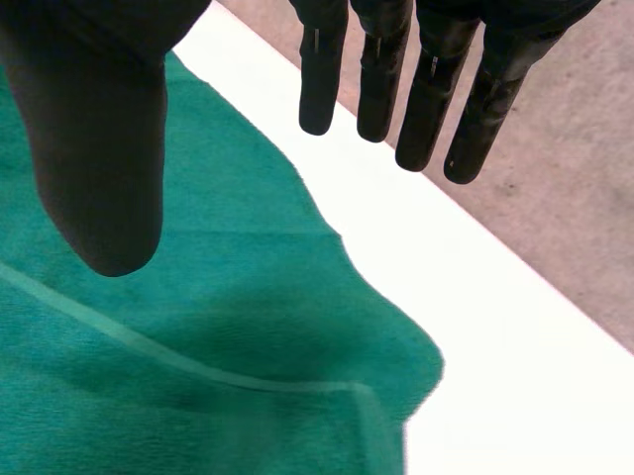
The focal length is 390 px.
- Estimate the distance from the camera to the surface at [581, 139]. Answer in a sentence.
- By my estimate, the surface at [581, 139] is 21.7in from the camera.
- Measure how far the surface at [581, 139] and the surface at [603, 240] are from each other. Answer in a sentence.
- distance from the surface at [581, 139] to the surface at [603, 240] is roughly 6.0in
- The surface at [603, 240] — depth? Answer in a sentence.
- The camera sees the surface at [603, 240] at a depth of 22.2in.
- How far into the scene is the surface at [553, 357], counting from the camera? Answer in a sentence.
- Relative to the camera, the surface at [553, 357] sits at a depth of 19.1in.
- Work out how far the surface at [405, 254] is from the camera's viewpoint. Answer in a sentence.
- The surface at [405, 254] appears at a camera distance of 20.2in.
- I want to know how far the surface at [553, 357] is from the surface at [236, 90]. Answer in a sentence.
- The distance separating the surface at [553, 357] and the surface at [236, 90] is roughly 23.1in.
